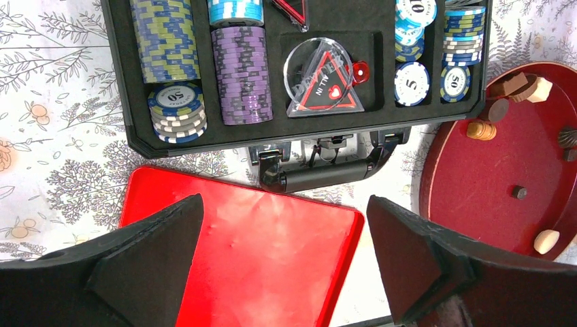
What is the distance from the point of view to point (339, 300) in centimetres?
36.4

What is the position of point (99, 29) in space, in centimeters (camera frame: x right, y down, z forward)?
(-15.5, -11.1, 23.5)

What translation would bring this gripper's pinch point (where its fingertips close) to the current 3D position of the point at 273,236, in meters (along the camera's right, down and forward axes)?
(-0.016, 0.057, 0.168)

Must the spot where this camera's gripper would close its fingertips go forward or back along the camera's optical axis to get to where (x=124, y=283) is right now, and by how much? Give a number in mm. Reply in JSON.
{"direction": "back", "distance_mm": 71}

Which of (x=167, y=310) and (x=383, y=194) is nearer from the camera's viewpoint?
(x=167, y=310)

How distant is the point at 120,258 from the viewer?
0.077 meters

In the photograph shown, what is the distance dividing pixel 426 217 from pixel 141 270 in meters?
0.331

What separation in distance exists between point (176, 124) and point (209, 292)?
19.3 cm

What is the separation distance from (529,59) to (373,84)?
0.259 m

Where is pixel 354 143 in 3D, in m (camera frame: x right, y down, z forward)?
(0.070, -0.025, 0.321)

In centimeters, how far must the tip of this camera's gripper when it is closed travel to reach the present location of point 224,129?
10.6

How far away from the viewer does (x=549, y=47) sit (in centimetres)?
37.5

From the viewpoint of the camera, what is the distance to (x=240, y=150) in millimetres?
289

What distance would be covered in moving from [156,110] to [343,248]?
0.829 ft

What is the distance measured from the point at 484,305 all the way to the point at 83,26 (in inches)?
11.95

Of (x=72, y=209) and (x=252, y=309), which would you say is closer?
(x=72, y=209)

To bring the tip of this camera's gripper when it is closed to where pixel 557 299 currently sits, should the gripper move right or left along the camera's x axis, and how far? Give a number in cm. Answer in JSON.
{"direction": "right", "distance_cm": 4.7}

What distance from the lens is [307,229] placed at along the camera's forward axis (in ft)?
1.078

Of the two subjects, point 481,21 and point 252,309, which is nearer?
point 481,21

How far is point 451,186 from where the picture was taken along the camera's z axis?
0.371 m

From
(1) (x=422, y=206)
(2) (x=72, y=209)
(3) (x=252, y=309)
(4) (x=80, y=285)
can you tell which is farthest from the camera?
(1) (x=422, y=206)

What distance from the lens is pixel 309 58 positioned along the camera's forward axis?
23.4 centimetres

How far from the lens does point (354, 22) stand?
0.240m

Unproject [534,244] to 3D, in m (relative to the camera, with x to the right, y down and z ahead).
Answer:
(0.367, 0.117, 0.435)

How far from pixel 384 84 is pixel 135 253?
0.240m

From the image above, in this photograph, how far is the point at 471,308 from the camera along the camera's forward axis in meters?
0.066

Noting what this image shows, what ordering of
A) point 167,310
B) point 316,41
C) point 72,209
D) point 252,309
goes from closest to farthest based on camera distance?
point 167,310 → point 316,41 → point 72,209 → point 252,309
